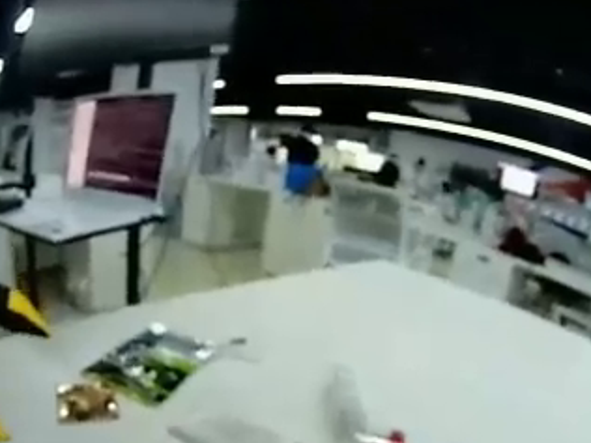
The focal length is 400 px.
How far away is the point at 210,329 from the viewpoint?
1.816 ft

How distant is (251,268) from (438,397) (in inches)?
118.43

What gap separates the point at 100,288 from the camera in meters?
1.911

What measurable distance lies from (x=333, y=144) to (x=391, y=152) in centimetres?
71.9

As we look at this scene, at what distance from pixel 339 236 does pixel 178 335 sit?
69.09 inches

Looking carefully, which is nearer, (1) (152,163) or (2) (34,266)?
(1) (152,163)

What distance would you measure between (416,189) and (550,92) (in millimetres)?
2128

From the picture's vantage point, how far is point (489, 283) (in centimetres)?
221.0

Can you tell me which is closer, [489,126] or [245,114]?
[489,126]

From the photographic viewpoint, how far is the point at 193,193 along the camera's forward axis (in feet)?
12.428

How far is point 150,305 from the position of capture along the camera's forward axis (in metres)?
0.609

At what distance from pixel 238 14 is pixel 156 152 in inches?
11.88

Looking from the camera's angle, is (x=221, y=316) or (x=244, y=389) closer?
(x=244, y=389)

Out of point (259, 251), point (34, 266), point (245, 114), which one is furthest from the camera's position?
point (245, 114)

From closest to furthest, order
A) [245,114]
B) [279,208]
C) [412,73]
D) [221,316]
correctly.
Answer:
1. [221,316]
2. [279,208]
3. [412,73]
4. [245,114]

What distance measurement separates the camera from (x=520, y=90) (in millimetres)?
3844

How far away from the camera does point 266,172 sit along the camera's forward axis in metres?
3.419

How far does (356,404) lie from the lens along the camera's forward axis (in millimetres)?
375

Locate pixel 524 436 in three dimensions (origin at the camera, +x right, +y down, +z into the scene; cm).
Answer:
(30.4, 24.5, 39.0)

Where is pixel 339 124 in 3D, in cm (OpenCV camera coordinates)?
(56.3, -124.2, 491.1)

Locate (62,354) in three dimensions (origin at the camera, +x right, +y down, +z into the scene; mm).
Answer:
(-289, 153, 412)

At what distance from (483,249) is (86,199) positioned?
2.193 metres

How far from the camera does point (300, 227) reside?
115.86 inches
